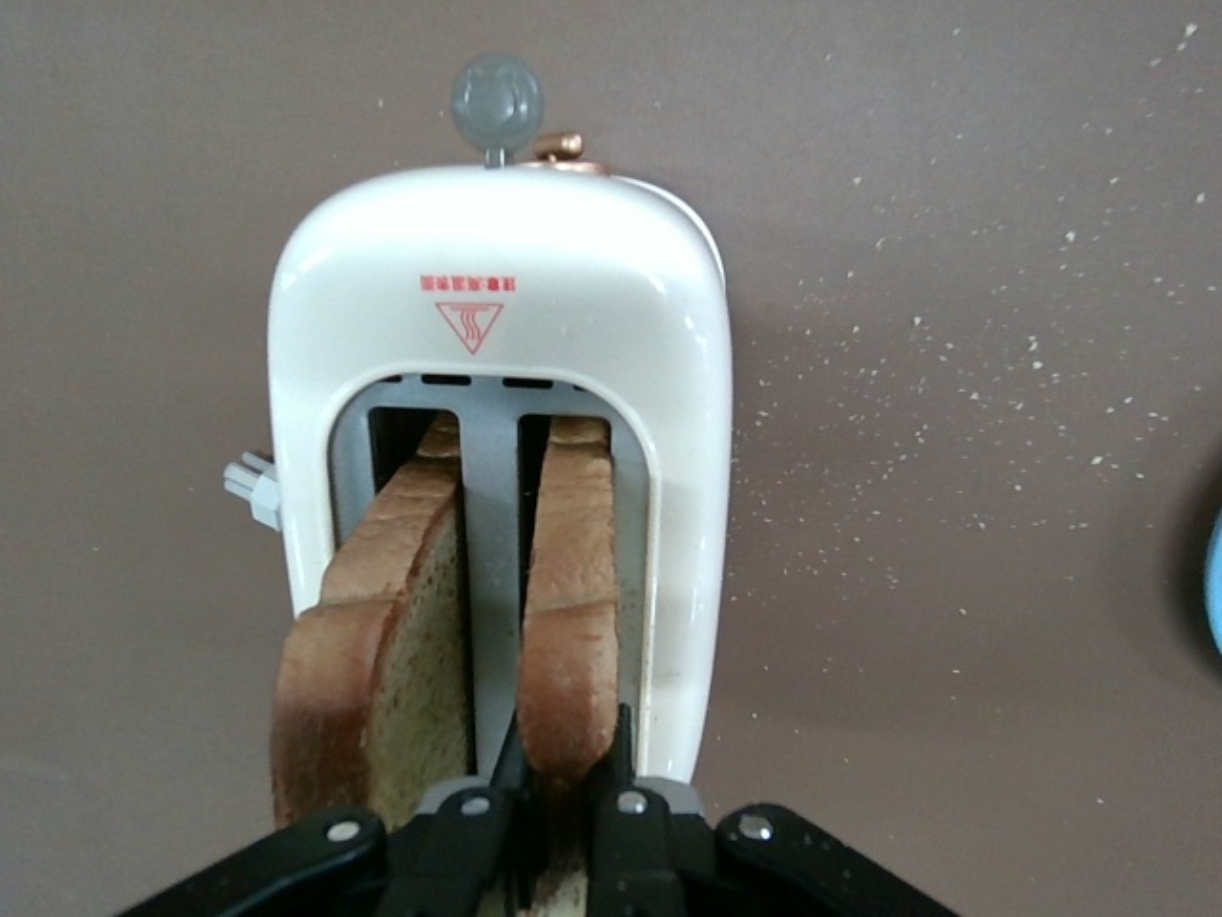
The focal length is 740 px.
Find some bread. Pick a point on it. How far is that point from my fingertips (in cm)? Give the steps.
Where the fingertips would meet: at (571, 746), depth ~ 16.4 cm
Bread: at (569, 644), depth ~ 14.1 cm
Ahead = object depth - fingertip depth = 14.1 - 16.4 = -2.3 cm
Right of the fingertips ~ 0.1 cm
Down from the fingertips ~ -2.8 cm
Total distance = sqrt(ahead**2 + right**2 + down**2) = sqrt((-2.3)**2 + 0.1**2 + (-2.8)**2) = 3.6 cm
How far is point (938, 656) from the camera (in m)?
0.387
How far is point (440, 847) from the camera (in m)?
0.106
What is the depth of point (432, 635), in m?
0.188
